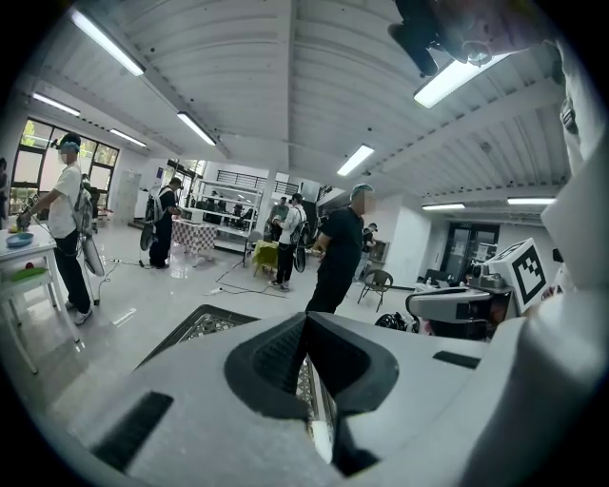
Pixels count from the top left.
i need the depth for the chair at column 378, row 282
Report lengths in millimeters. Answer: Depth: 2560 millimeters.
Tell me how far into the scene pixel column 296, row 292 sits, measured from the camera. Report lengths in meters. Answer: 2.390 meters.
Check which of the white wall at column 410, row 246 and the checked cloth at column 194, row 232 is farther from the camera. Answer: The farther one is the white wall.
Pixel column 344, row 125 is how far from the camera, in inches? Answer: Approximately 70.7 inches.
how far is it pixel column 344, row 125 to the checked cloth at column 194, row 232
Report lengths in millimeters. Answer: About 3009 millimeters.
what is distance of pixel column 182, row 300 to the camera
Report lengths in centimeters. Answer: 134.2 centimeters.
